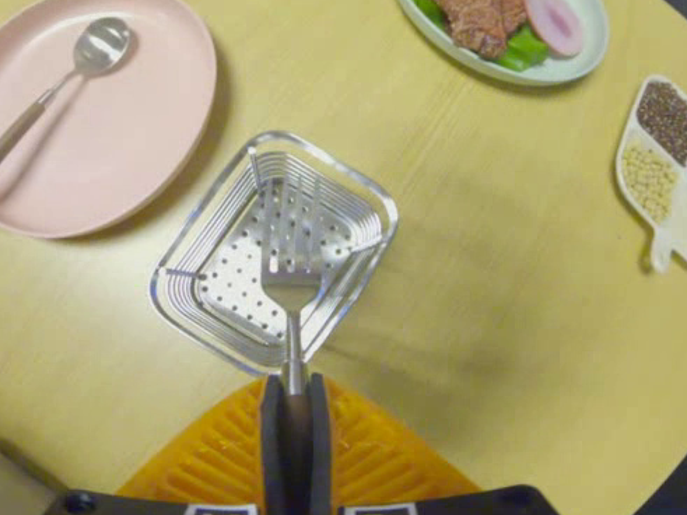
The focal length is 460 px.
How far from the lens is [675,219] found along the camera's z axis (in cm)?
30.4

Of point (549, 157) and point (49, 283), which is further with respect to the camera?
point (549, 157)

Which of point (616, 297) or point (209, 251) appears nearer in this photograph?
point (209, 251)

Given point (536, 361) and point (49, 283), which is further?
point (536, 361)

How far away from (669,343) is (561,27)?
1.053 ft

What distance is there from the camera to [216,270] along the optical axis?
27.7 centimetres

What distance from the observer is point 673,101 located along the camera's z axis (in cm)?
30.7

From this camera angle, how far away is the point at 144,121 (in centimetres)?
27.3

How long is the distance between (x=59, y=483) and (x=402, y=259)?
1.068ft

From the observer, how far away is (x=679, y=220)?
305 millimetres

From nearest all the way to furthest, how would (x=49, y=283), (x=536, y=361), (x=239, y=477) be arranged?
(x=239, y=477), (x=49, y=283), (x=536, y=361)

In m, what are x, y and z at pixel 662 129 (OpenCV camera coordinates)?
(0.275, -0.111, 0.305)

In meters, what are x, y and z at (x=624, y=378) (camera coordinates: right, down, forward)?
(0.230, 0.121, 0.312)

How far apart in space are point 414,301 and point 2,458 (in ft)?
1.133

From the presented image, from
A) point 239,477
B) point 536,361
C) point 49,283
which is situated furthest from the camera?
point 536,361

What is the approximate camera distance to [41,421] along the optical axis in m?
0.263

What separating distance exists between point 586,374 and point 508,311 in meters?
0.097

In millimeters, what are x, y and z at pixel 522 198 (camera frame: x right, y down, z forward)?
(129, -45, 308)

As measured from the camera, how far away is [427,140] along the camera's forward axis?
0.997 ft

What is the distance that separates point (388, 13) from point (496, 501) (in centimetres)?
35.6

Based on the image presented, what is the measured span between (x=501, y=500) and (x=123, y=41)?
14.03 inches

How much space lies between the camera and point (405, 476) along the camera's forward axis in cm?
9.5

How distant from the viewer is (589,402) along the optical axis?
0.308 m
